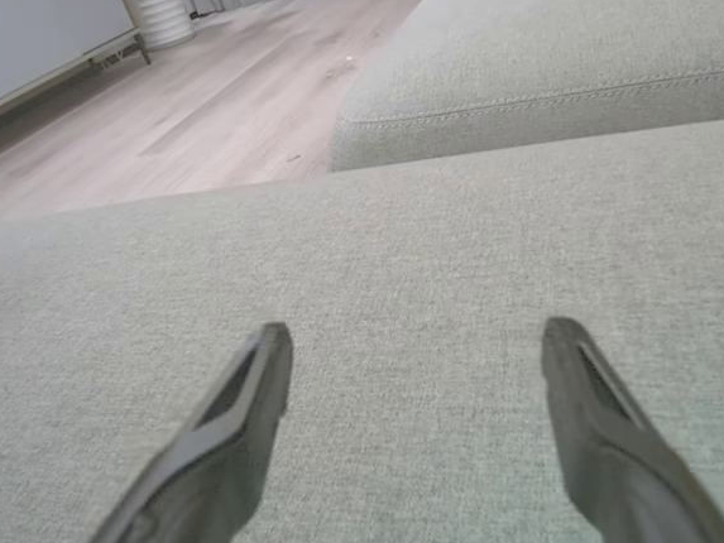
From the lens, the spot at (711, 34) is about 47 cm away.
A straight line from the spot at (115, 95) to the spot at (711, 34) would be 256 cm long.
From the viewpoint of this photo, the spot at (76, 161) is 196 cm away.
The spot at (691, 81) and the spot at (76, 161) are 188 cm apart.
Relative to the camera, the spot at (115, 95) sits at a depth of 263 cm.
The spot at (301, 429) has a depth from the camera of 18 cm.
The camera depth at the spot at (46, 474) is 20 cm.
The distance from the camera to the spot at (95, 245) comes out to 36 cm.
